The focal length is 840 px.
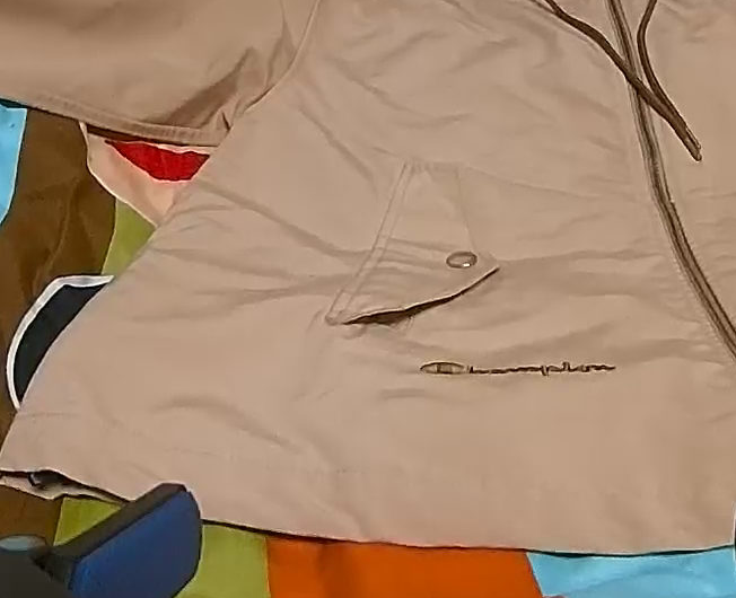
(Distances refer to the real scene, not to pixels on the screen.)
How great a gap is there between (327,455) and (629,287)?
188mm

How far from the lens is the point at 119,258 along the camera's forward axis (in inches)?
16.42

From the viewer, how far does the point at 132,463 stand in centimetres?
30.5

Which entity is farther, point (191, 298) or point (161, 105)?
point (161, 105)

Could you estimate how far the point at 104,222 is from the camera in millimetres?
424

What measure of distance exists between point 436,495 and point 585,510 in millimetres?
55

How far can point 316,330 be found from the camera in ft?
1.218

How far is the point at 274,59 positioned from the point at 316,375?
276mm

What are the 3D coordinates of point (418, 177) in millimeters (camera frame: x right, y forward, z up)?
(29, 487, 71)

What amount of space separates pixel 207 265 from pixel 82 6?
202 mm

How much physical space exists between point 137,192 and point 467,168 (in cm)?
19.5

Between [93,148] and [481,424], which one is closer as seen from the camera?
[481,424]

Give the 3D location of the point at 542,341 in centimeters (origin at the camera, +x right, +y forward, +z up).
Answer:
(7.7, 36.7, -1.9)

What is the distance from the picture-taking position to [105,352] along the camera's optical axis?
350 mm

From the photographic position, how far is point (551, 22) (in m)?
0.596

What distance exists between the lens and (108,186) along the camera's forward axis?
0.450 meters

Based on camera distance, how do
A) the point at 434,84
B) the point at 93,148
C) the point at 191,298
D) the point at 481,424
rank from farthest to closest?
the point at 434,84 → the point at 93,148 → the point at 191,298 → the point at 481,424

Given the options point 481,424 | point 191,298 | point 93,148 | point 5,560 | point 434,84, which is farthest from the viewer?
point 434,84

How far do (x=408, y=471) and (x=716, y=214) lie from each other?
0.898ft

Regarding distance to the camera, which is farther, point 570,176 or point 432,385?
point 570,176

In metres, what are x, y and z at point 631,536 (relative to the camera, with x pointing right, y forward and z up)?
(0.094, 0.285, -0.086)

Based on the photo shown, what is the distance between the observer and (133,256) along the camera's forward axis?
0.417 meters

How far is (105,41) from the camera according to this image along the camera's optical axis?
0.486 meters
